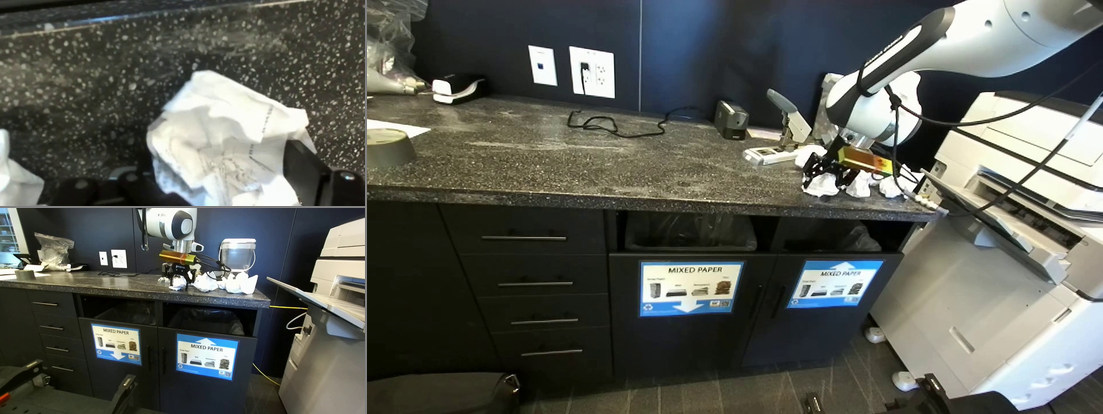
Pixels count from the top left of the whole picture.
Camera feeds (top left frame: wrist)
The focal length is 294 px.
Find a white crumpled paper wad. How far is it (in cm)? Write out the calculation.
Pixel: (227, 139)
Endpoints: (146, 138), (283, 151)
Apparent size = sqrt((283 - 146)^2 + (151 - 138)^2) = 138 px
Actual size: about 7.0 cm
Distance from the camera = focal length * actual size / apparent size = 294 * 7.0 / 138 = 14.9 cm
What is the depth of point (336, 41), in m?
0.143
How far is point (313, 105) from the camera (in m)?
0.162
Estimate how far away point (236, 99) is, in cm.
14.0
